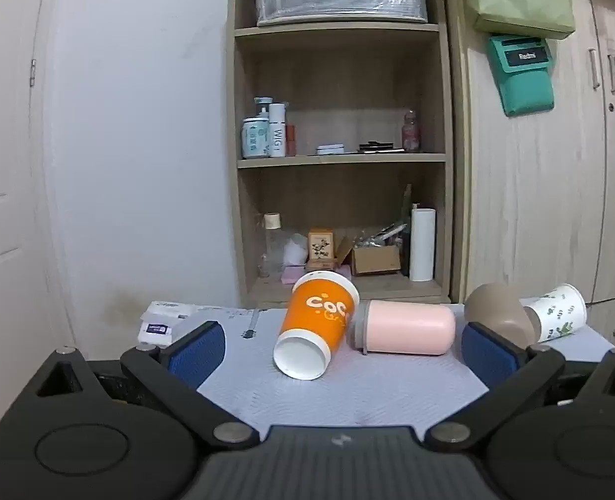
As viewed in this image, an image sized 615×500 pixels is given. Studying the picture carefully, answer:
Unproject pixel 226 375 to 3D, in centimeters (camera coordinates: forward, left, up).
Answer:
(39.8, 9.3, -14.2)

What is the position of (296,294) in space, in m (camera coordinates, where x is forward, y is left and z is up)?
(0.457, 0.014, -0.055)

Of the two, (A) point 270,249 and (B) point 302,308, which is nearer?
(B) point 302,308

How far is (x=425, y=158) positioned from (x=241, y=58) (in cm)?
48.6

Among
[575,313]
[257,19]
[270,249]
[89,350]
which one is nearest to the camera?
[575,313]

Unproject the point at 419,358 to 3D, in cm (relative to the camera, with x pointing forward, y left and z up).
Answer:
(41.0, -13.0, -12.9)

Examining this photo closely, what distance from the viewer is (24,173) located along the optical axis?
100.6cm

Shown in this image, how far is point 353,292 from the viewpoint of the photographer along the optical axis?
1.547ft

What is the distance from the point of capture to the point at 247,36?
723mm

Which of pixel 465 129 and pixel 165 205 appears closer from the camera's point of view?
pixel 465 129

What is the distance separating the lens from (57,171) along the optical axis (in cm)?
115.3

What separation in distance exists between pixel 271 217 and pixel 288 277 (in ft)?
0.527

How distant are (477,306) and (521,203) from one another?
0.433 metres

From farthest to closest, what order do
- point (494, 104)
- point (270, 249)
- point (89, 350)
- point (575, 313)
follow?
point (89, 350) → point (270, 249) → point (494, 104) → point (575, 313)

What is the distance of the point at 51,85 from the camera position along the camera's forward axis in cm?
105.9

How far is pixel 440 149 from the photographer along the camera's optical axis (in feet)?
2.557

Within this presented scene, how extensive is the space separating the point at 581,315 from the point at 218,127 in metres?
1.068

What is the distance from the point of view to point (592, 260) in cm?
71.6

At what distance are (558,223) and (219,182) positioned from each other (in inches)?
38.13

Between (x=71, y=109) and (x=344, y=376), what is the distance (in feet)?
4.353

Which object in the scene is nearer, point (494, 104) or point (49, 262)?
point (494, 104)

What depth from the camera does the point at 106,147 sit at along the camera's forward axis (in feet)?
3.705

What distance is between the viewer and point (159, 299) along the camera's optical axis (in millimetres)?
1261
